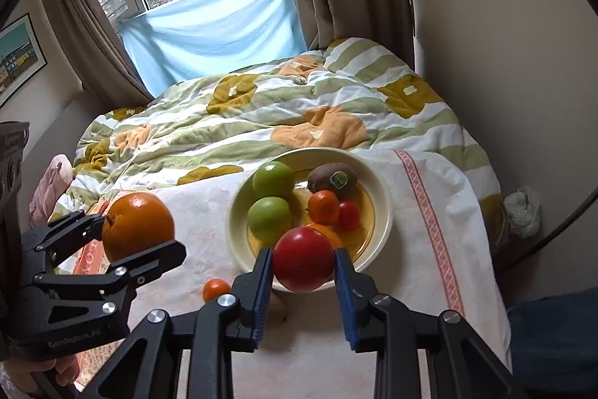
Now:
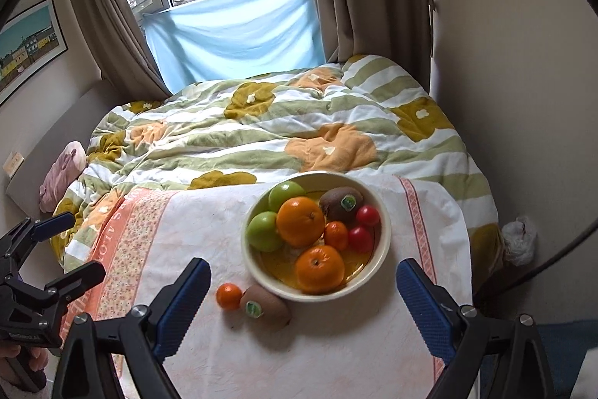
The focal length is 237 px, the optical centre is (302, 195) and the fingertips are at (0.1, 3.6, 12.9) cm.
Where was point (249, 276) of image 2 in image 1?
[238, 269]
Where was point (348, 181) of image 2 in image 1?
[338, 156]
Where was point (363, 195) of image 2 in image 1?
[356, 169]
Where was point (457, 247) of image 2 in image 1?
[467, 216]
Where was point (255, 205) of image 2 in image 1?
[238, 191]
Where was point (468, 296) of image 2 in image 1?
[488, 267]
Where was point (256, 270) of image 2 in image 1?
[245, 262]
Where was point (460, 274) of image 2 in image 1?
[475, 245]
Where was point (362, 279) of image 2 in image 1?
[365, 261]
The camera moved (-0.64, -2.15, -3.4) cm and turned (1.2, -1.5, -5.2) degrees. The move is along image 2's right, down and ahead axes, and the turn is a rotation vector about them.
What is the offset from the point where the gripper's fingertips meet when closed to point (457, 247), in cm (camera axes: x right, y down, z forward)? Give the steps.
Same point in image 1: (467, 216)
Lens distortion: significant, but it mostly cancels in the depth
Without the rotation = (467, 216) rotated by (-1.2, 1.5, 5.2) degrees = (474, 237)
Disparity in x = 474 - 457 = 17 px
Pixels from centre = 474 - 302 = 172 px
Depth = (focal length · move right - pixels from centre · move ahead) / disparity = (237 · (-0.64) - 172 · (-3.4)) / 17 = (-151.68 - (-584.8)) / 17 = 433.12 / 17 = 25.5 cm
Right of the camera ≈ 20.2 cm
Down from the camera ≈ 6.8 cm
From the fingertips = (right, down, depth) - fingertips = (20.2, 6.8, 25.5) - (0.1, 3.6, 12.9) = (20.1, 3.2, 12.6) cm
Between the fingers? no
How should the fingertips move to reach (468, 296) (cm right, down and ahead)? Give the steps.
Same point in image 1: (488, 267)
Lens distortion: significant, but it mostly cancels in the depth
Without the rotation = (488, 267) rotated by (-1.2, 1.5, 5.2) degrees = (492, 291)
Disparity in x = 492 - 468 = 24 px
Pixels from centre = 492 - 302 = 190 px
Depth = (focal length · move right - pixels from centre · move ahead) / disparity = (237 · (-0.64) - 190 · (-3.4)) / 24 = (-151.68 - (-646)) / 24 = 494.32 / 24 = 20.6 cm
Right of the camera ≈ 19.3 cm
Down from the camera ≈ 11.7 cm
From the fingertips = (right, down, depth) - fingertips = (19.3, 11.7, 20.6) - (0.1, 3.6, 12.9) = (19.2, 8.1, 7.7) cm
Between the fingers? no
